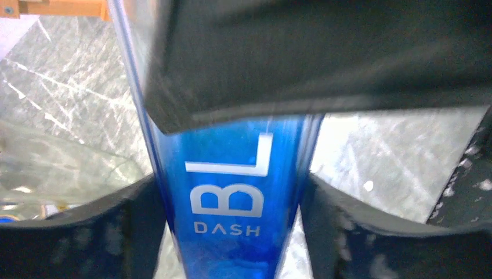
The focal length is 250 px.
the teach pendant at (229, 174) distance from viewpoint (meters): No teach pendant in this image
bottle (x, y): (229, 174)
